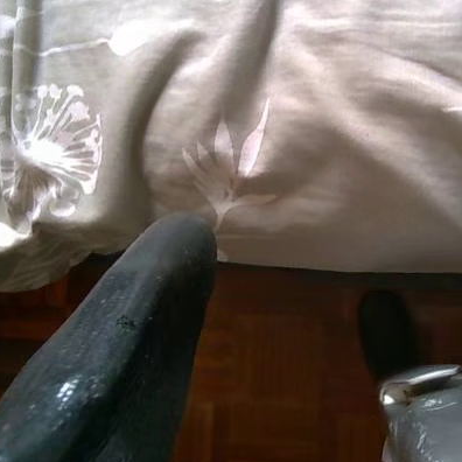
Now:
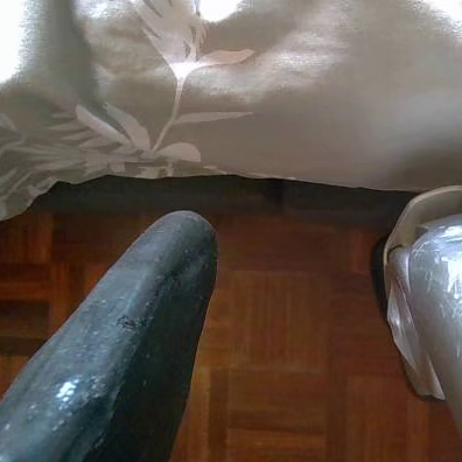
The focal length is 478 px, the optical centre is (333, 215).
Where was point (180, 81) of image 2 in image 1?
[220, 216]
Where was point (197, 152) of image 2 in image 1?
[225, 255]
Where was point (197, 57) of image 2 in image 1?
[233, 199]
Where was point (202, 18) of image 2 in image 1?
[239, 174]
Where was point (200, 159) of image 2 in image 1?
[227, 259]
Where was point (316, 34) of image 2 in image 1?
[324, 188]
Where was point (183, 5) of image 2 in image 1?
[226, 165]
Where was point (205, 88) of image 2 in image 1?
[239, 221]
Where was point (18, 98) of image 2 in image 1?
[97, 230]
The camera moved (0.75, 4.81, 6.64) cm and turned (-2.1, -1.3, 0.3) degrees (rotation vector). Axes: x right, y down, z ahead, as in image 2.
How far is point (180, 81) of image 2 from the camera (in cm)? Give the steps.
Match in image 1: (220, 216)
Lens distortion: small
Corrected for the turn = (220, 216) rotated by (2.1, 1.3, -0.3) degrees = (231, 199)
Disparity in y = 199 − 81 = 118 px
Pixels from centre = 199 − 215 = -16 px
Depth = (focal length × move down − pixels from centre × move ahead) / disparity = (478 × 4.81 − (-16) × 6.64) / 118 = (2299.18 − (-106.24)) / 118 = 2405.42 / 118 = 20.4 cm
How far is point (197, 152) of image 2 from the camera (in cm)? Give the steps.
Match in image 1: (225, 255)
Lens distortion: small
Corrected for the turn = (225, 255) rotated by (2.1, 1.3, -0.3) degrees = (237, 238)
Disparity in y = 238 − 152 = 86 px
Pixels from centre = 238 − 215 = 23 px
Depth = (focal length × move down − pixels from centre × move ahead) / disparity = (478 × 4.81 − 23 × 6.64) / 86 = (2299.18 − 152.72) / 86 = 2146.46 / 86 = 25.0 cm
